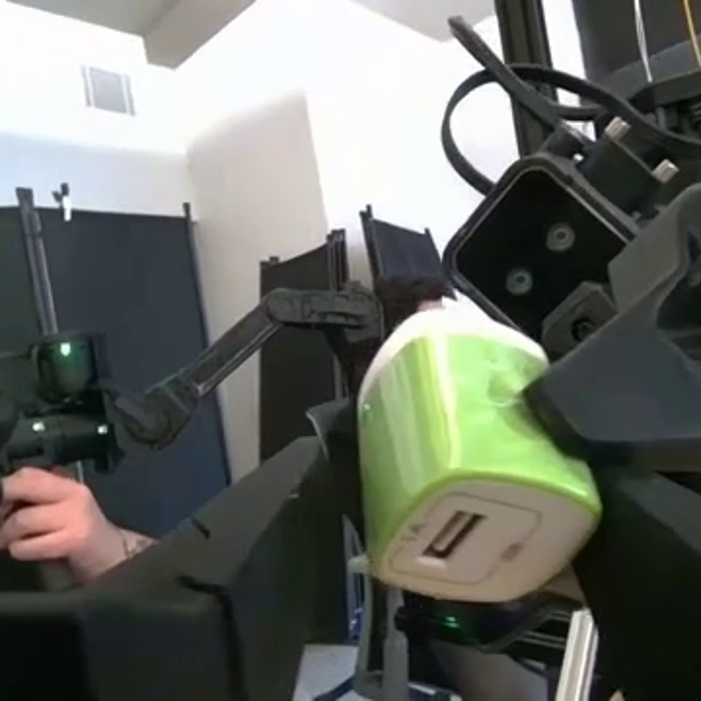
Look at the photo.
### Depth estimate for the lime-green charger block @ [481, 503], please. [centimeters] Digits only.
8.8

